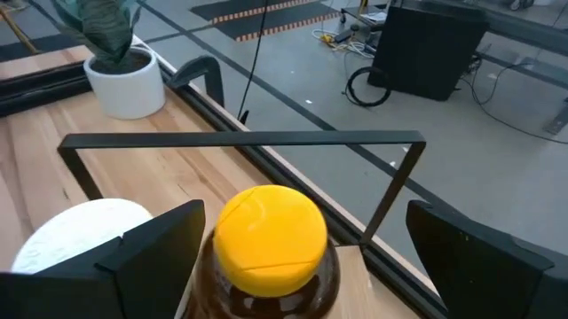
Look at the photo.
The width across the yellow cap at (x=271, y=230) works out to 45 millimeters.
The yellow-capped amber bottle at (x=267, y=270) is at a depth of 109 millimeters.
Straight-line distance, the yellow-capped amber bottle at (x=267, y=270) to the yellow cap at (x=271, y=230): 16 millimeters.
